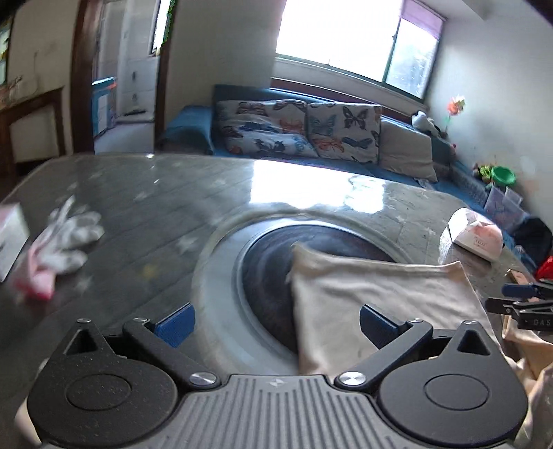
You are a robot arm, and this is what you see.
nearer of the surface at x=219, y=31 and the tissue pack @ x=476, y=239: tissue pack @ x=476, y=239
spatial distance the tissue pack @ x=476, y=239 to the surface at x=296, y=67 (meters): 2.39
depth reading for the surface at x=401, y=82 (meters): 2.39
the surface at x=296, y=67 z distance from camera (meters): 2.07
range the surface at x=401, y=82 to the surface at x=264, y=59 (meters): 1.89
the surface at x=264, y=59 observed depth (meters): 1.53
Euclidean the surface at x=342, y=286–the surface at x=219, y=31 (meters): 1.92
